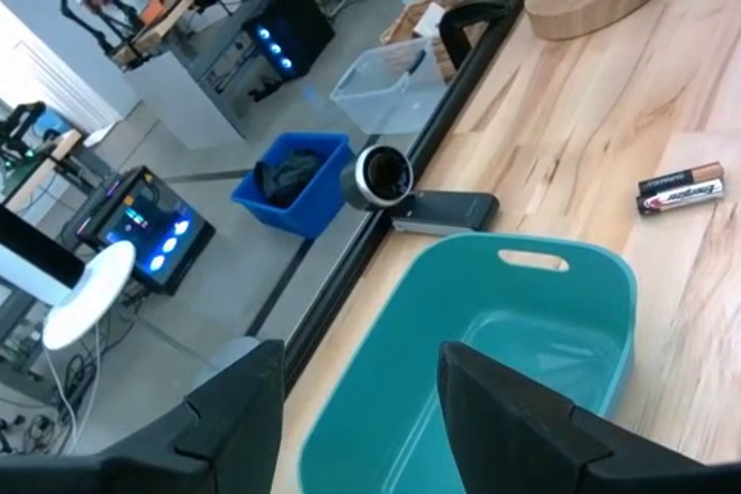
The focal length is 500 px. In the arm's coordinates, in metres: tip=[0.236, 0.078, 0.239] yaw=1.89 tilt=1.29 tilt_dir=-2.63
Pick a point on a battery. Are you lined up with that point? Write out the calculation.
Battery: pixel (692, 193)
Going straight down, the gripper lands: below the image
Offset right in the image ~ 0.158 m
Offset up in the image ~ 0.225 m
Image right, in the arm's axes = (cos(yaw), sin(yaw)) = (cos(1.89), sin(1.89)) = (-0.314, 0.949)
Image up, in the arm's axes = (-sin(yaw), cos(yaw)) = (-0.949, -0.314)
Move = offset right * image right + offset up * image up = 0.158 * (-0.314, 0.949) + 0.225 * (-0.949, -0.314) = (-0.263, 0.079) m
Goal = tip + move = (0.236, 0.078) + (-0.263, 0.079) = (-0.027, 0.157) m
Distance to move = sqrt((-0.263)**2 + 0.079**2) = 0.275 m
Lined up (within 0.02 m)? 0.275 >= 0.02, so no
